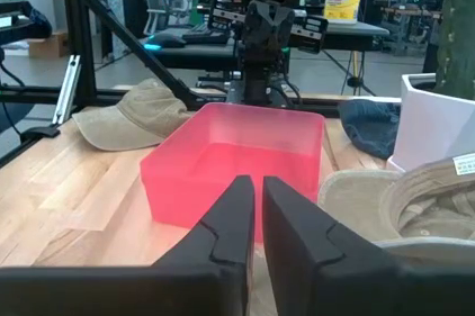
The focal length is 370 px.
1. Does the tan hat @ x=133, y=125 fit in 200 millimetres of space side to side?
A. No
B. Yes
B
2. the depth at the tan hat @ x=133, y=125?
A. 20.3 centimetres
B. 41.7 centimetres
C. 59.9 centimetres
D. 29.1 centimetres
C
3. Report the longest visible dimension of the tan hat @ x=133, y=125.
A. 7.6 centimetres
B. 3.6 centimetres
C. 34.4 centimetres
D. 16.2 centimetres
D
